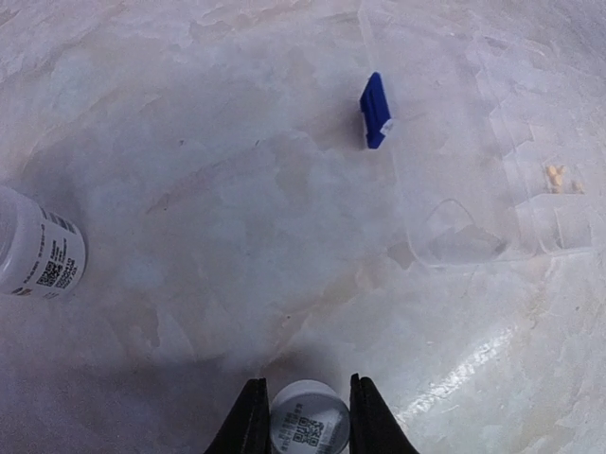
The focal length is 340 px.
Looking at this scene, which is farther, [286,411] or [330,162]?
[330,162]

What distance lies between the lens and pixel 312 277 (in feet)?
0.39

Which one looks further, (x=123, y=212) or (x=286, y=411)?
(x=123, y=212)

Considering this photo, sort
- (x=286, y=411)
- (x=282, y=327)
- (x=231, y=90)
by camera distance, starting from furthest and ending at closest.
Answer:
1. (x=231, y=90)
2. (x=282, y=327)
3. (x=286, y=411)

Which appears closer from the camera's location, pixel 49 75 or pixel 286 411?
pixel 286 411

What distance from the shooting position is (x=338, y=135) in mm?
135

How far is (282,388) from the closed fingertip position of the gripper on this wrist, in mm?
15

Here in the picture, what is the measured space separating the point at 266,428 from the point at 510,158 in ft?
0.52

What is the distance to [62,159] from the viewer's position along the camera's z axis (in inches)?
4.69

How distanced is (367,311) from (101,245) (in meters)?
0.10

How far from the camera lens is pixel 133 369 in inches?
3.99

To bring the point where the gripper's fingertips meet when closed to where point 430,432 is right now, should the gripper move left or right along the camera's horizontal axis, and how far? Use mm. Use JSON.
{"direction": "right", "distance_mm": 47}

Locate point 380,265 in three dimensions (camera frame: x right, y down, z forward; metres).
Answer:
(0.028, 0.014, 0.122)

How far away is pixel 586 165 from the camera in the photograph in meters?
0.15

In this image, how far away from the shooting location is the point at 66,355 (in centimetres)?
9.9

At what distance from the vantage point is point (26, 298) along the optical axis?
10.1 cm

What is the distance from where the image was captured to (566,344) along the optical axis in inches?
4.74

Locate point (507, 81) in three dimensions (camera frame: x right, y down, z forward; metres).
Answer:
(0.122, -0.087, 0.161)

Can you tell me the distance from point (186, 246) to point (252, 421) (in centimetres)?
6.7

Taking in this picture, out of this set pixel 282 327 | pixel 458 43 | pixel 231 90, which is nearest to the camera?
pixel 282 327

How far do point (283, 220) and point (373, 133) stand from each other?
0.158ft

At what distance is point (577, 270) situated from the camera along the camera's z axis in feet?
0.43

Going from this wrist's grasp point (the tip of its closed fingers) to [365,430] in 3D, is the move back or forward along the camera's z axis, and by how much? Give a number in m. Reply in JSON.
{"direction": "back", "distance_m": 0.027}

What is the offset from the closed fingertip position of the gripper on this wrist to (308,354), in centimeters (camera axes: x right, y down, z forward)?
(0.0, -0.7, 1.6)

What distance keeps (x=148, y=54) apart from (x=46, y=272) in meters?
0.11

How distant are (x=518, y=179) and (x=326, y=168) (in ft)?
0.32

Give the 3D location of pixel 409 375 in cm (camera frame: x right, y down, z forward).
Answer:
(3.9, 5.5, 11.1)
